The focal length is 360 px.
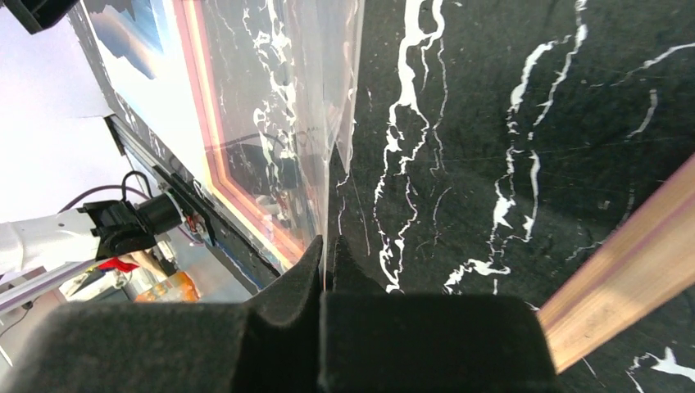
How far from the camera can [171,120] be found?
1.428 feet

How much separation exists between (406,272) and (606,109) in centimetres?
15.2

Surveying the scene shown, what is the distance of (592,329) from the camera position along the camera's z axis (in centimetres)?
13.2

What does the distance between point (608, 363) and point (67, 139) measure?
91.8 cm

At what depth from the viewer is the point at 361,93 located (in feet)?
0.625

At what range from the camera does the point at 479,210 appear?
6.70 inches

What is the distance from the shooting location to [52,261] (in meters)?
0.476

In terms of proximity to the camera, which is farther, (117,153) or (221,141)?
(117,153)

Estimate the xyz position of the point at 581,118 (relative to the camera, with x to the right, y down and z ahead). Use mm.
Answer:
(81, -28, 121)

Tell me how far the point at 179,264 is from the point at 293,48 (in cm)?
96.8

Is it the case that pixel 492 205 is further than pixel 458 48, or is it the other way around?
pixel 492 205

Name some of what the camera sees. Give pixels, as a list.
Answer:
- clear pane [279, 98]

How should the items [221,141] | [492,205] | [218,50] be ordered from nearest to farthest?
[492,205]
[218,50]
[221,141]

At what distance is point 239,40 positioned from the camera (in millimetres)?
249

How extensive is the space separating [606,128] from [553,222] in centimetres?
4.4

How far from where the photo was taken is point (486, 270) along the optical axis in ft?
0.609

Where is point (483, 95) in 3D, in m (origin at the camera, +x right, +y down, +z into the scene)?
(0.055, -0.042, 0.143)

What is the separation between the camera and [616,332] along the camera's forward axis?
4.98 inches
